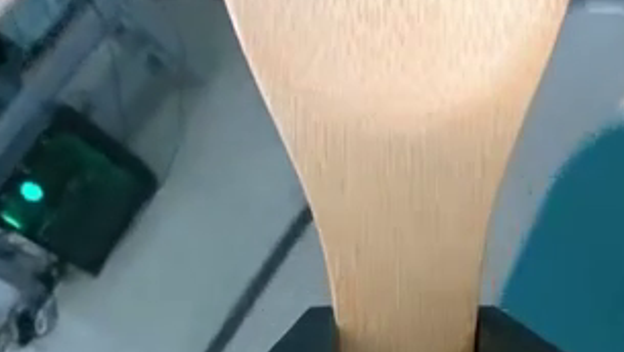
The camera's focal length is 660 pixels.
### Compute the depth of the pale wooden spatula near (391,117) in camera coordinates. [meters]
roughly 0.094 m

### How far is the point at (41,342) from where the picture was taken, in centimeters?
roughly 265.7 cm

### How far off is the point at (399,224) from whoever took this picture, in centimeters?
roughly 9.5 cm

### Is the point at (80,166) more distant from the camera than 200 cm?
yes

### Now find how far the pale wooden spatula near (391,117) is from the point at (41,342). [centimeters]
roughly 285.9 cm

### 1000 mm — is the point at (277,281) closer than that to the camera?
no

